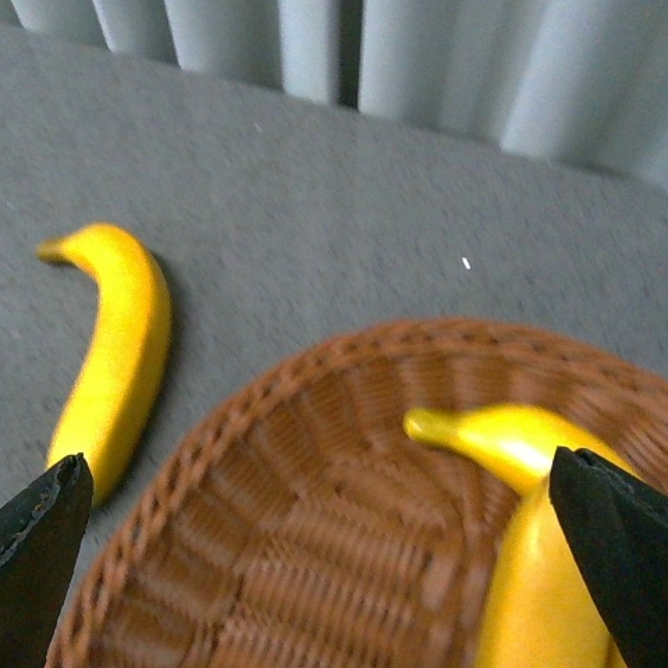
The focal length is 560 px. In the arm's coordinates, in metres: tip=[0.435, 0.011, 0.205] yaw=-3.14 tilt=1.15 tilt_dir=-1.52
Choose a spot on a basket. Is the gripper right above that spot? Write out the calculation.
Basket: at (302, 536)
Where the gripper would land: (311, 623)
Offset right in the picture ~ -0.003 m
Offset up in the picture ~ 0.037 m
Picture right, in the arm's axes = (cos(yaw), sin(yaw)) = (cos(-3.14), sin(-3.14)) = (-1.000, -0.002)
Picture up, in the arm's axes = (-sin(yaw), cos(yaw)) = (0.002, -1.000)
Move = offset right * picture right + offset up * picture up = -0.003 * (-1.000, -0.002) + 0.037 * (0.002, -1.000) = (0.003, -0.037) m
Target = tip + move = (0.435, 0.011) + (0.003, -0.037) = (0.438, -0.026) m
Distance to move = sqrt(0.003**2 + (-0.037)**2) = 0.037 m
Lined up (within 0.02 m)? 0.037 >= 0.02, so no
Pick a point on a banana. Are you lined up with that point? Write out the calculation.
Banana: at (105, 416)
Where the gripper would land: (311, 623)
Offset right in the picture ~ -0.099 m
Offset up in the picture ~ 0.089 m
Picture right, in the arm's axes = (cos(yaw), sin(yaw)) = (cos(-3.14), sin(-3.14)) = (-1.000, -0.002)
Picture up, in the arm's axes = (-sin(yaw), cos(yaw)) = (0.002, -1.000)
Move = offset right * picture right + offset up * picture up = -0.099 * (-1.000, -0.002) + 0.089 * (0.002, -1.000) = (0.099, -0.089) m
Target = tip + move = (0.435, 0.011) + (0.099, -0.089) = (0.534, -0.078) m
Distance to move = sqrt(0.099**2 + (-0.089)**2) = 0.133 m
Lined up (within 0.02 m)? 0.133 >= 0.02, so no
